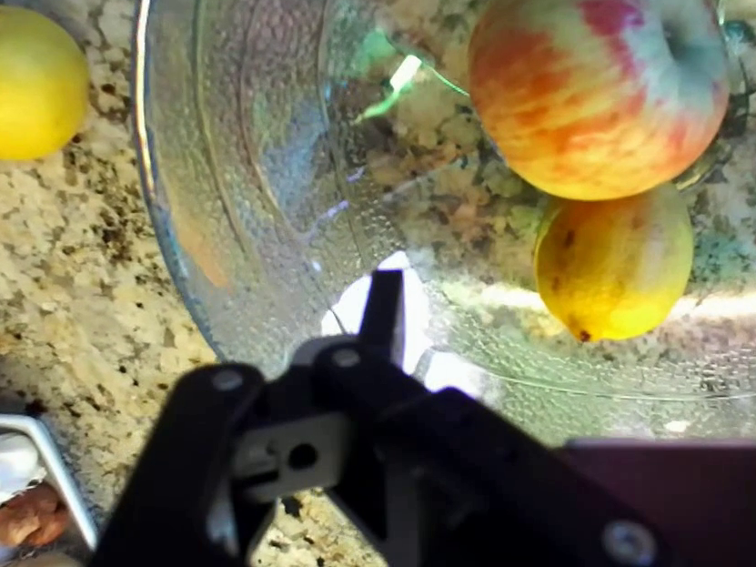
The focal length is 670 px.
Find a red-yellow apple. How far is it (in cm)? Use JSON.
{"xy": [602, 66], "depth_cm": 17.6}
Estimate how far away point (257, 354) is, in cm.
22.8
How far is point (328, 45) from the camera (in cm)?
23.3
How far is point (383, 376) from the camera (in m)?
0.11
